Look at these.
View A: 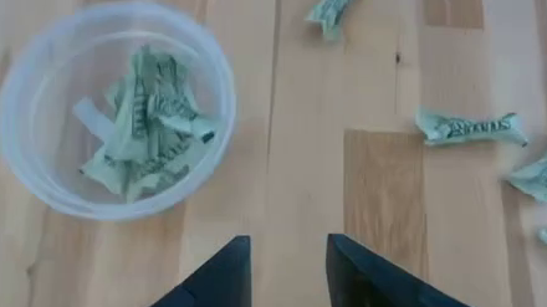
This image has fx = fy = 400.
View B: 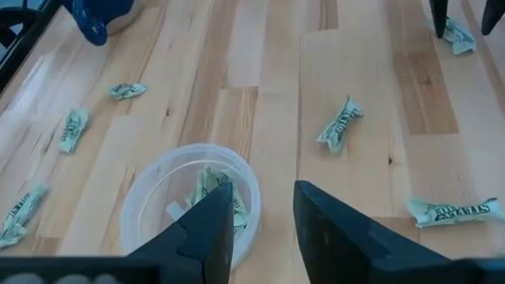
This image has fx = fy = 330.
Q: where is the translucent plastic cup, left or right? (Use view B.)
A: left
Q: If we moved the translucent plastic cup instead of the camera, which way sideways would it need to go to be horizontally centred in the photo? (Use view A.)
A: right
